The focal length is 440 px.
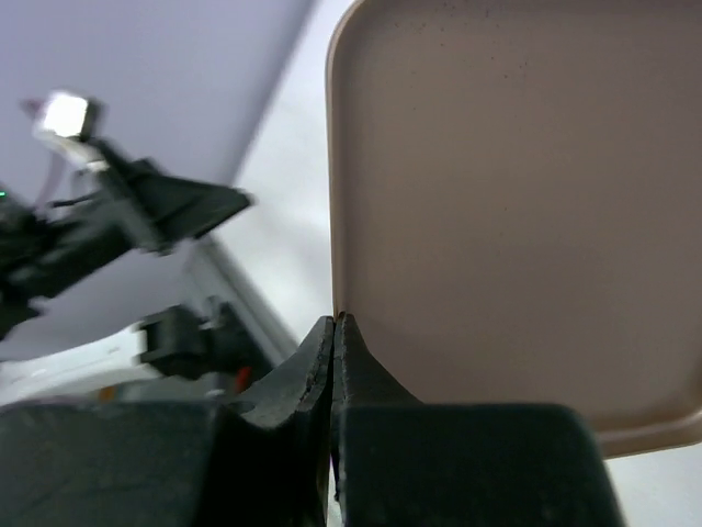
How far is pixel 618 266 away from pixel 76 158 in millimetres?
391

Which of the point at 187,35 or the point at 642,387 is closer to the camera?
the point at 642,387

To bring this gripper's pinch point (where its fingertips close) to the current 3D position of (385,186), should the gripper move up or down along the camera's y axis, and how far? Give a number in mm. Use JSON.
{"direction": "up", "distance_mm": 43}

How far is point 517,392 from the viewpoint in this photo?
16.8cm

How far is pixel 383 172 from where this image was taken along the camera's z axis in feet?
0.417

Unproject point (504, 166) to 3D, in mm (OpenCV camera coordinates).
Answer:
(45, -30, 128)

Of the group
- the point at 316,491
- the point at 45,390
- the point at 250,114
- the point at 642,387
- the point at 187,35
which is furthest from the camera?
the point at 250,114

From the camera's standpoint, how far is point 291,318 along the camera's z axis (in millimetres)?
595

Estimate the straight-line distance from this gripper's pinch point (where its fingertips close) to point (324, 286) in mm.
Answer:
412

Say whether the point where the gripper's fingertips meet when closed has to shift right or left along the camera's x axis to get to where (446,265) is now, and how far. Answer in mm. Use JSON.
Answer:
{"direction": "right", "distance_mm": 36}

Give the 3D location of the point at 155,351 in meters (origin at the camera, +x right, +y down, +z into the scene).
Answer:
(-0.244, 0.105, 0.531)

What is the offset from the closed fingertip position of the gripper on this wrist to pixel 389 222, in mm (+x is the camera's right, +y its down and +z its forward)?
(16, -33, -15)

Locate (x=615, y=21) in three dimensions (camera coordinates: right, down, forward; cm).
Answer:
(7.1, -6.6, 11.6)

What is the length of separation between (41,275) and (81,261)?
0.034 metres

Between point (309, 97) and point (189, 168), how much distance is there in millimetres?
259

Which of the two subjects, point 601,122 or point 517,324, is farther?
point 517,324

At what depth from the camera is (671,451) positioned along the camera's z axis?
0.283 m

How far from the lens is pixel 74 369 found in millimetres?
530

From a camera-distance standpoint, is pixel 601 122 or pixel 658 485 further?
pixel 658 485

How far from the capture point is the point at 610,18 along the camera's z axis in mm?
115

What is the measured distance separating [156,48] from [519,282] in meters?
0.707

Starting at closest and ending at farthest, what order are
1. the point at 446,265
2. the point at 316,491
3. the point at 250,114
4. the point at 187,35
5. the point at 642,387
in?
the point at 316,491
the point at 446,265
the point at 642,387
the point at 187,35
the point at 250,114

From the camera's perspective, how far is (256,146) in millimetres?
766

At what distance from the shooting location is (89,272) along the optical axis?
394 millimetres

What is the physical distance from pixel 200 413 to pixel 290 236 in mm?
610

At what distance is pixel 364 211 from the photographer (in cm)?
13.2

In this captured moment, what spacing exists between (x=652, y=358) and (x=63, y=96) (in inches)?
17.56
